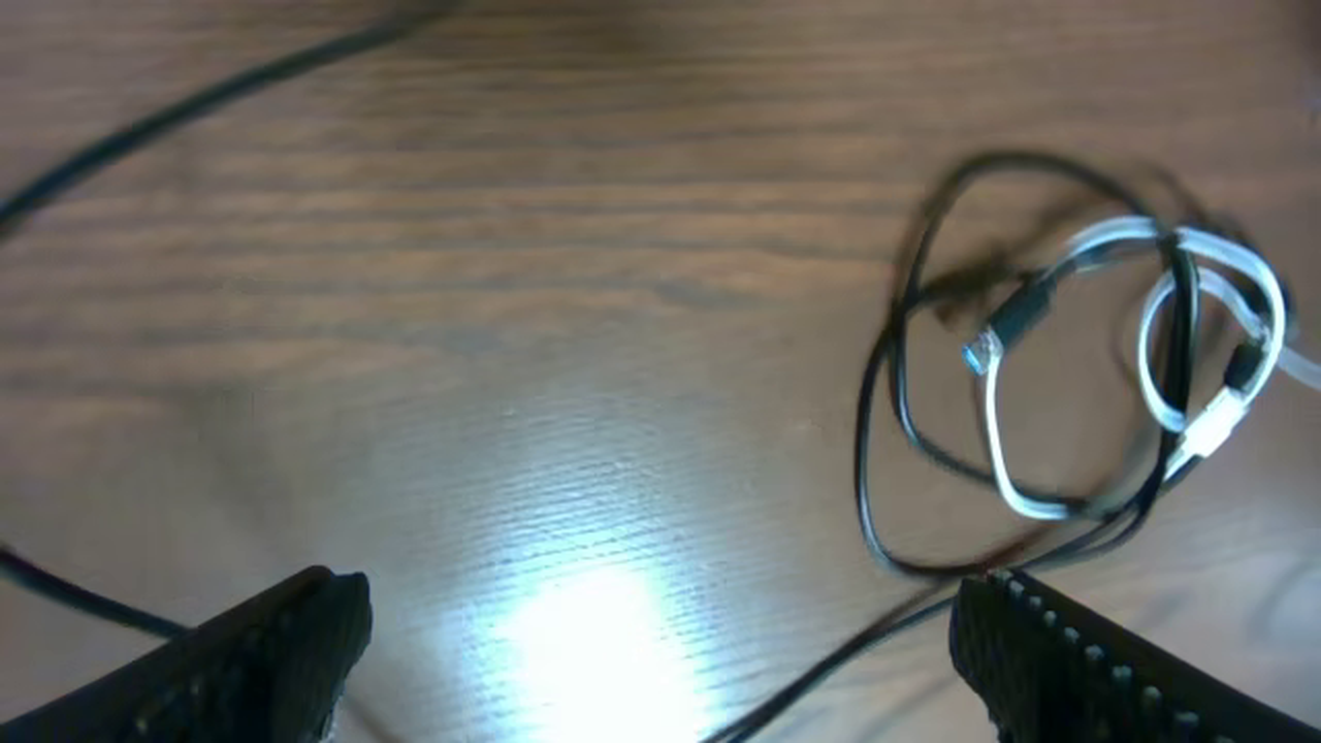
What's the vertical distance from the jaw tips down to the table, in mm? 158 mm
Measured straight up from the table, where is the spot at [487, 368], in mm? 0 mm
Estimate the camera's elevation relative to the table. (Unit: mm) 245 mm
